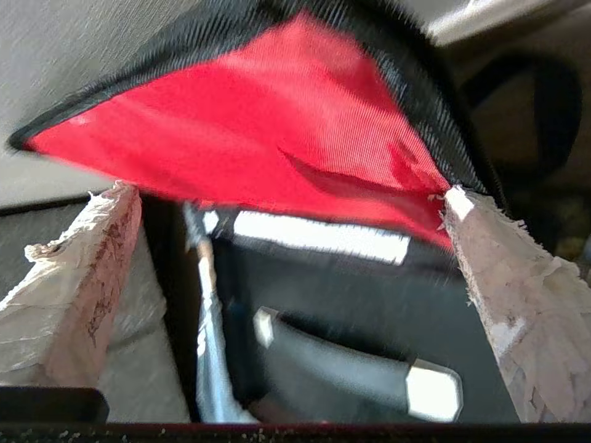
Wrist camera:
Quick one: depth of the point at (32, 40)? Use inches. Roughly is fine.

The point at (32, 40) sits about 7 inches away.

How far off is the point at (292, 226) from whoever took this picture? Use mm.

Around 304 millimetres.

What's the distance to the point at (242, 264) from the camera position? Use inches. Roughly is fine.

It's 16 inches away.

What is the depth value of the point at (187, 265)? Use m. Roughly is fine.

It's about 0.79 metres away.

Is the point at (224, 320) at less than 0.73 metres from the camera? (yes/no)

yes

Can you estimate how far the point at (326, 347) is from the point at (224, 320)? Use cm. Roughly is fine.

About 15 centimetres, straight-line.

